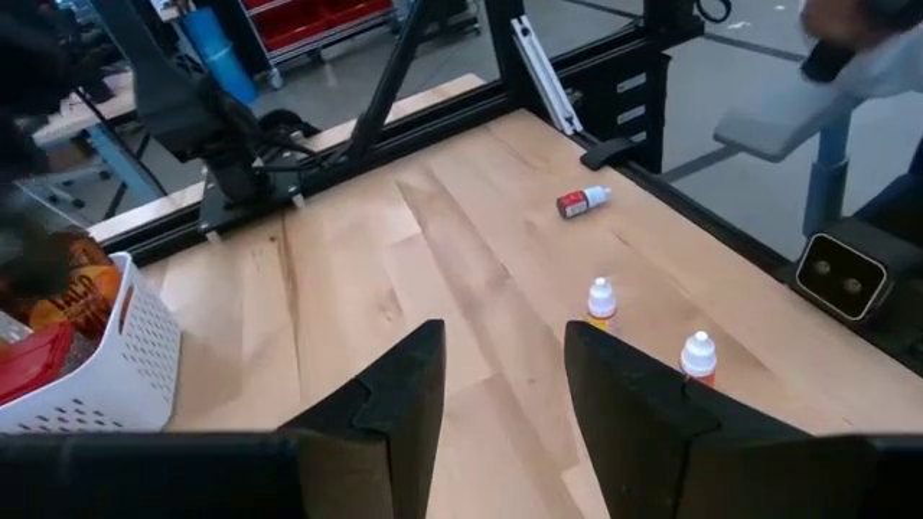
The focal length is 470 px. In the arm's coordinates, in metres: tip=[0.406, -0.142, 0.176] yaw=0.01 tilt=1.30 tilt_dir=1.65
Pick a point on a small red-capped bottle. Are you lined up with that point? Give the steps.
Small red-capped bottle: pixel (583, 202)
Where the gripper would land, going straight down: below the picture
Gap right in the picture ~ 0.062 m
Gap up in the picture ~ 0.289 m
Picture right, in the arm's axes = (cos(yaw), sin(yaw)) = (cos(0.01), sin(0.01)) = (1.000, 0.010)
Picture up, in the arm's axes = (-sin(yaw), cos(yaw)) = (-0.010, 1.000)
Move = gap right * picture right + gap up * picture up = 0.062 * (1.000, 0.010) + 0.289 * (-0.010, 1.000) = (0.059, 0.290) m
Goal = tip + move = (0.406, -0.142) + (0.059, 0.290) = (0.465, 0.148) m
Length of the move = sqrt(0.059**2 + 0.290**2) = 0.296 m
Lined up (within 0.02 m)? 0.296 >= 0.02, so no
